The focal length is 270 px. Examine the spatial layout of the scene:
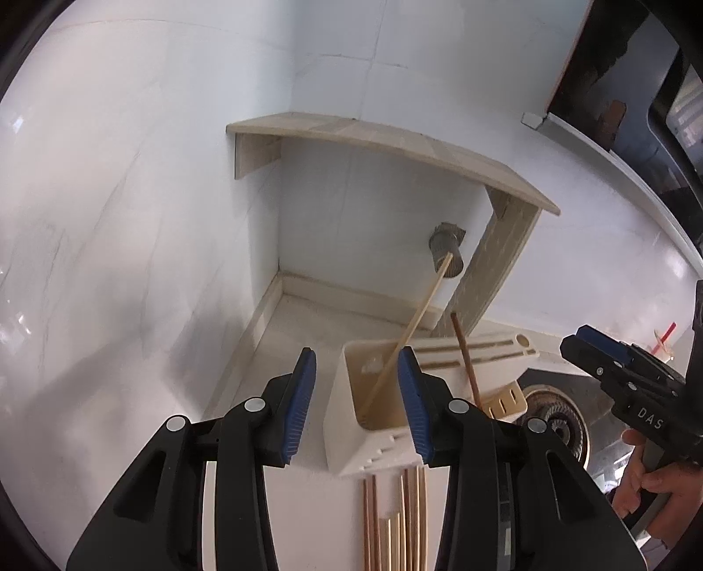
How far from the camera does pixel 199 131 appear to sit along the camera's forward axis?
14.7cm

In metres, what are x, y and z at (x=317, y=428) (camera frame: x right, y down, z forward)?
(-0.050, 0.171, 0.311)

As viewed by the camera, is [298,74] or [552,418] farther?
[552,418]

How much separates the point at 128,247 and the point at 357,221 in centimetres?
30.5

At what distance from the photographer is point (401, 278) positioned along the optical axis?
1.418 ft

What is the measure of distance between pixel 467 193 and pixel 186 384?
401 mm

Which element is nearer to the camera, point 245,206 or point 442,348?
point 442,348

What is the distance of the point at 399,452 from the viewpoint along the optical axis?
21.3 centimetres

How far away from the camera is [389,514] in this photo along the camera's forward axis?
0.776 feet

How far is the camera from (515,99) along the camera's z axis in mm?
229

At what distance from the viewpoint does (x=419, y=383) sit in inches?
3.68

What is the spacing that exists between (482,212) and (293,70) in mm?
319

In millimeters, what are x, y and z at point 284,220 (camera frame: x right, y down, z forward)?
(-110, -111, 391)

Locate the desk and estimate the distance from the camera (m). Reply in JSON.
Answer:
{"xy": [303, 518], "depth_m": 0.220}

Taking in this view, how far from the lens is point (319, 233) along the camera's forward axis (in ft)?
1.306

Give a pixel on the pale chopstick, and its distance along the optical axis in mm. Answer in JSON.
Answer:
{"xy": [413, 325], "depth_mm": 212}

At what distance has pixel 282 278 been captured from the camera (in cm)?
45.0

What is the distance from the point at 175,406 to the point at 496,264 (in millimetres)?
367

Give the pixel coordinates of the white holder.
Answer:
(338, 421)

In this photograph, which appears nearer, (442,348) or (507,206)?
(442,348)
